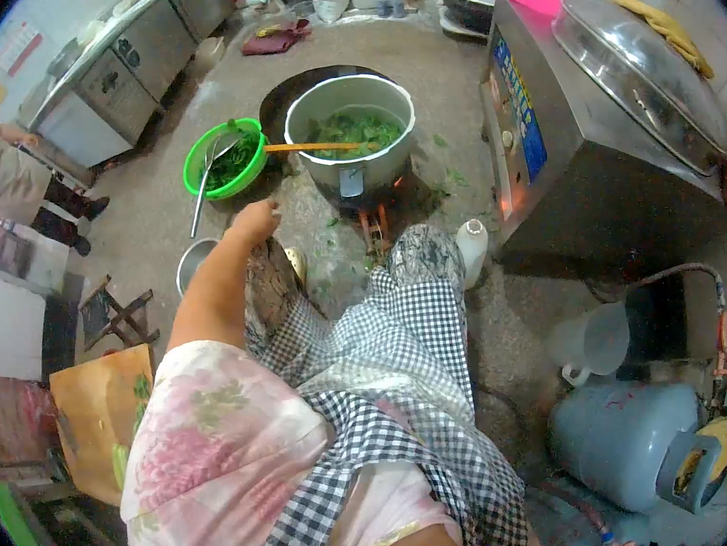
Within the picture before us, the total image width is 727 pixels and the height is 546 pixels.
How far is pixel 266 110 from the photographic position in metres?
0.941

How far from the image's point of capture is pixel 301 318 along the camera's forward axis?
1.686 feet

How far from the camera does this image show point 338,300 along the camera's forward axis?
95.9 centimetres

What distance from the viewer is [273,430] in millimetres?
172

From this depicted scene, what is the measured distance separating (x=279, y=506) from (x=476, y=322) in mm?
903

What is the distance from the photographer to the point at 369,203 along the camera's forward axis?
2.988 feet

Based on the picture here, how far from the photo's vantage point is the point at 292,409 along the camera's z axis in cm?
20.2

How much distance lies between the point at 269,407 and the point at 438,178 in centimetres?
100.7

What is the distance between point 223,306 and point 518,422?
35.43 inches

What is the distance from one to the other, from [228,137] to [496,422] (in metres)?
1.411

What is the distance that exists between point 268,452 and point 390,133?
88.6 cm

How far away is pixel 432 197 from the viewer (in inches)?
38.52

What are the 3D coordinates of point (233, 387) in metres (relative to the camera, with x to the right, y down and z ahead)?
(-0.099, 0.087, 0.195)

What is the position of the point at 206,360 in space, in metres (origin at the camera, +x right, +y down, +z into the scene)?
(-0.127, 0.070, 0.203)

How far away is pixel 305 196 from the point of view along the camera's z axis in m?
1.094

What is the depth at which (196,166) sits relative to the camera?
967 mm

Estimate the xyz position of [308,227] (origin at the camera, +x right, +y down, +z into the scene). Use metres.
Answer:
(-0.207, -0.174, 1.088)
